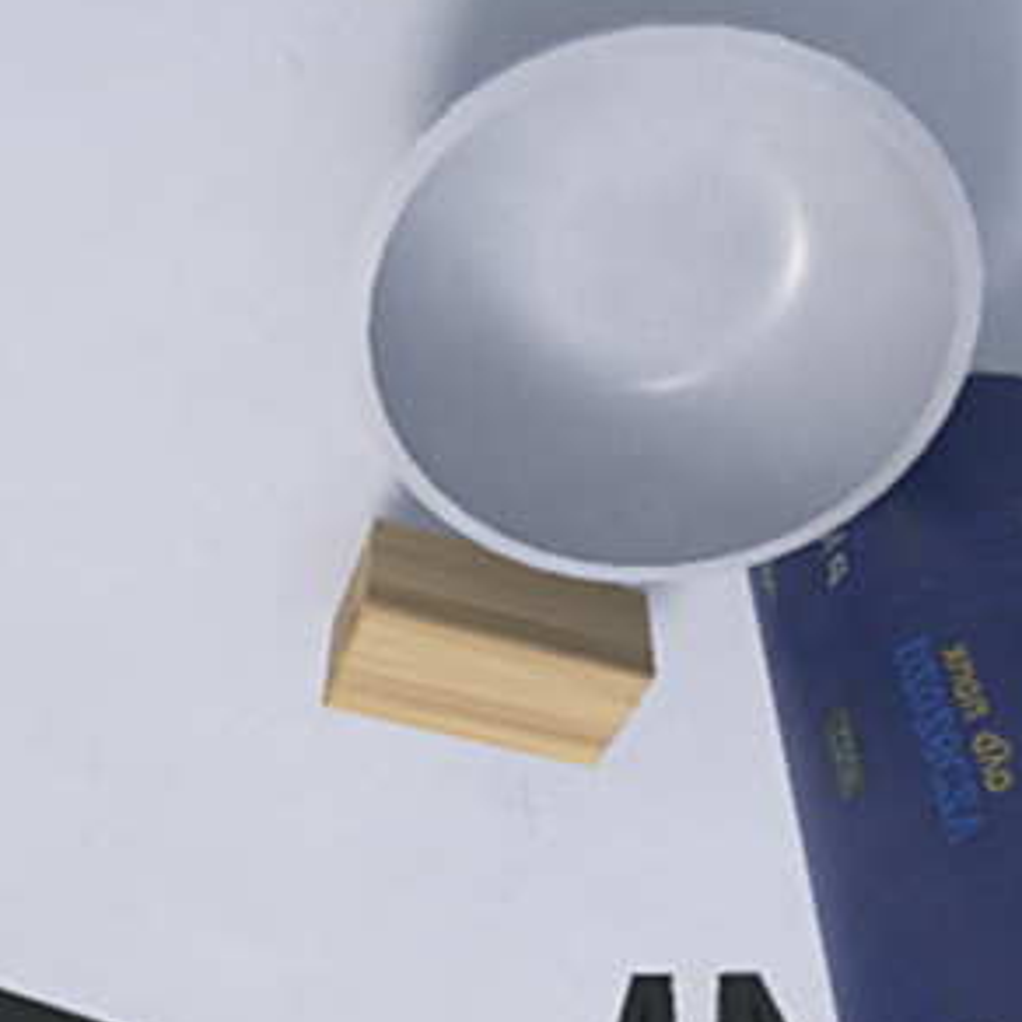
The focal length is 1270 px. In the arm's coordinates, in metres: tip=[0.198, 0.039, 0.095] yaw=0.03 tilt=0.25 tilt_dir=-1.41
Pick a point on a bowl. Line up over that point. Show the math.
Bowl: pixel (663, 302)
Where the gripper would land: (622, 381)
Offset right in the picture ≈ 0.006 m
Offset up in the picture ≈ 0.014 m
Picture right, in the arm's axes = (cos(yaw), sin(yaw)) = (cos(0.03), sin(0.03)) = (1.000, 0.030)
Picture up, in the arm's axes = (-sin(yaw), cos(yaw)) = (-0.030, 1.000)
Move = offset right × picture right + offset up × picture up = 0.006 × (1.000, 0.030) + 0.014 × (-0.030, 1.000) = (0.006, 0.014) m
Target = tip + move = (0.198, 0.039) + (0.006, 0.014) = (0.204, 0.053) m
Distance to move = √(0.006² + 0.014²) = 0.015 m
Already lined up (within 0.02 m)? 0.015 < 0.02, so yes
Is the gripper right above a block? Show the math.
Block: pixel (488, 649)
Where the gripper would land: (622, 381)
Offset right in the picture ≈ -0.023 m
Offset up in the picture ≈ -0.038 m
Picture right, in the arm's axes = (cos(yaw), sin(yaw)) = (cos(0.03), sin(0.03)) = (1.000, 0.030)
Picture up, in the arm's axes = (-sin(yaw), cos(yaw)) = (-0.030, 1.000)
Move = offset right × picture right + offset up × picture up = -0.023 × (1.000, 0.030) + (-0.038) × (-0.030, 1.000) = (-0.022, -0.039) m
Target = tip + move = (0.198, 0.039) + (-0.022, -0.039) = (0.176, 0.000) m
Distance to move = √((-0.022)² + (-0.039)²) = 0.045 m
Lined up (within 0.02 m)? 0.045 ≥ 0.02, so no
